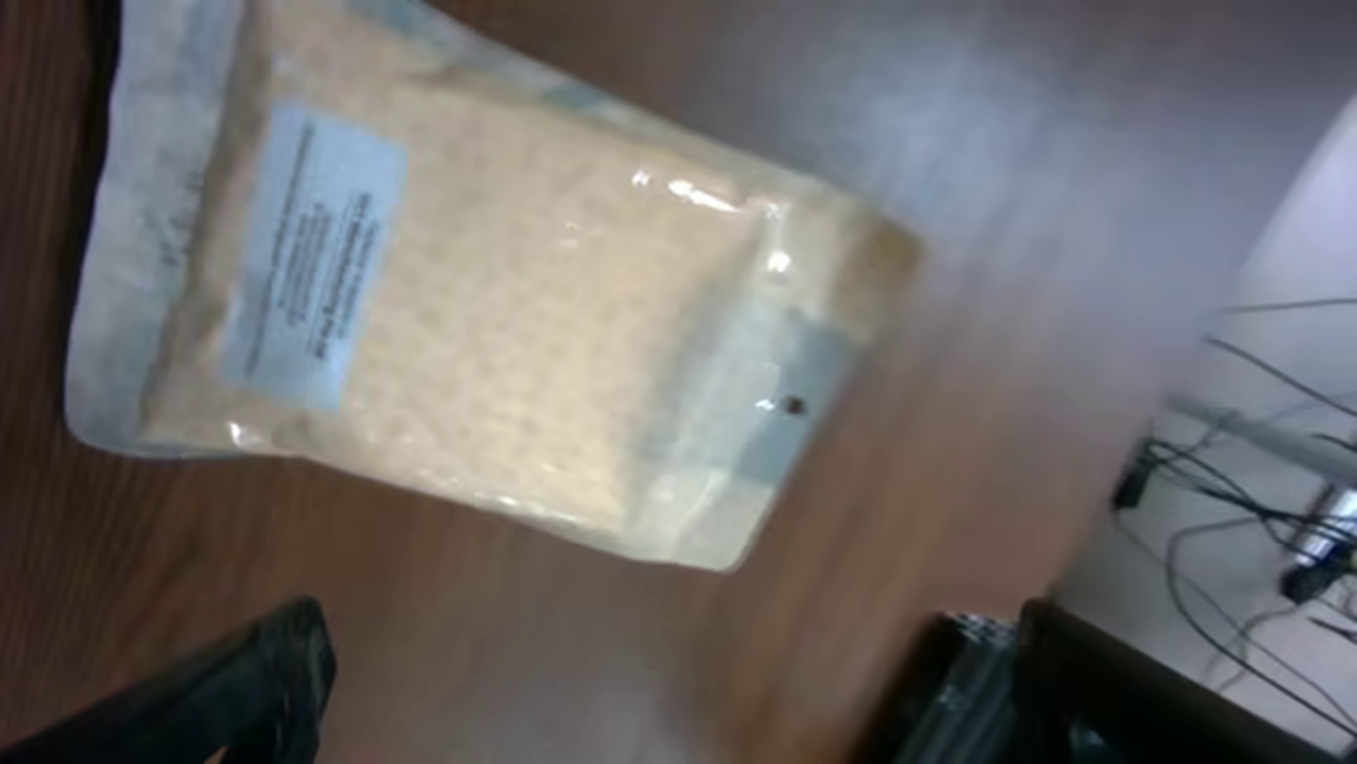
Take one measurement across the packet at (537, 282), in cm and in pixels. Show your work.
Real span ≈ 23.7 cm
Edge pixels: (101, 193), (859, 349)
Apparent span = √((859 − 101)² + (349 − 193)²) = 774 px
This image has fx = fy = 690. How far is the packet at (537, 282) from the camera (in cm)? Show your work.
Depth = focal length × real span / apparent span = 690 × 23.7 / 774 = 21.1 cm
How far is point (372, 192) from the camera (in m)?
0.182
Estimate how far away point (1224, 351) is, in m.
1.182
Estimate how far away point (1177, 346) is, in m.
0.314
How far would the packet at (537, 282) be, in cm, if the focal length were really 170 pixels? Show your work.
Depth = focal length × real span / apparent span = 170 × 23.7 / 774 = 5.2 cm
